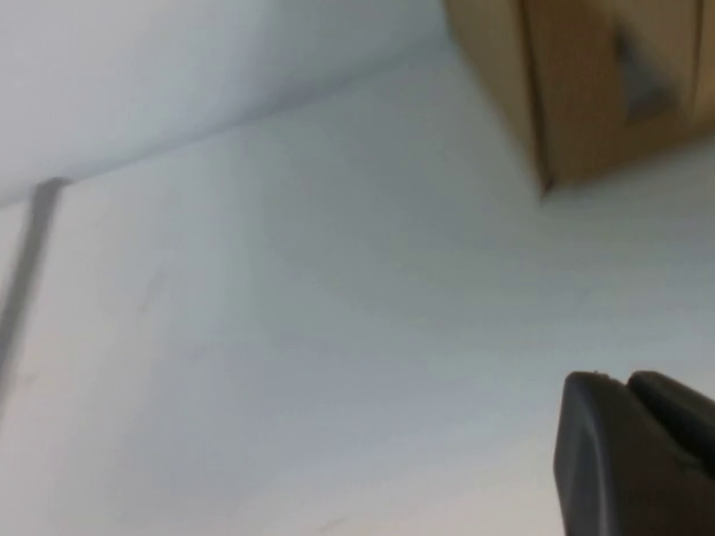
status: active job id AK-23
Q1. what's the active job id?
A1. the active job id is AK-23.

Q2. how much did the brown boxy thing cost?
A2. can't tell from a photo

Q3. Could you figure out which of point (302, 303) and point (228, 215) is farther away?
A3. point (228, 215)

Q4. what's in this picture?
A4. a blurry, tilted view of a pale, mostly bare surface with a brown boxy object at the top right, a thin grey strip on the left and a dark gripper part in the bottom right corner.

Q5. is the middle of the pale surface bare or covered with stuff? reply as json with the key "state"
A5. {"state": "bare"}

Q6. Pick the nearer of point (65, 144) and point (186, 488).
A6. point (186, 488)

Q7. In this image, which is closer: point (551, 162) or point (491, 526)?
A7. point (491, 526)

Q8. If I'm looking through this camera, how far away is the point seen at (160, 74)? Measure in centimetres.
A8. approximately 52.0 centimetres

